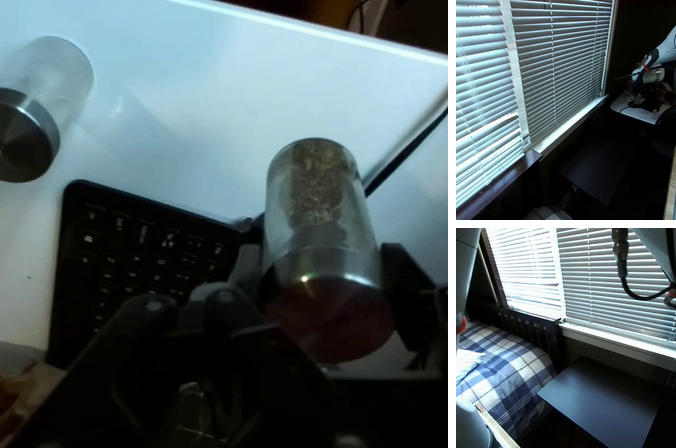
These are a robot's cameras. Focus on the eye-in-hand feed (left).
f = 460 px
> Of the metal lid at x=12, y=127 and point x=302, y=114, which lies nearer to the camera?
metal lid at x=12, y=127
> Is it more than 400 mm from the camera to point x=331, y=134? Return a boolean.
False
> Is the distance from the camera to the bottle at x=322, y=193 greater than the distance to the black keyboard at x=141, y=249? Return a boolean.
False
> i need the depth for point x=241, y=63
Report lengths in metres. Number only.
0.279
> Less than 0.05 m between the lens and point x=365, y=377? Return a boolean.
False
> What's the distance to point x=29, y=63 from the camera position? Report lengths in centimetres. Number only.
23.9
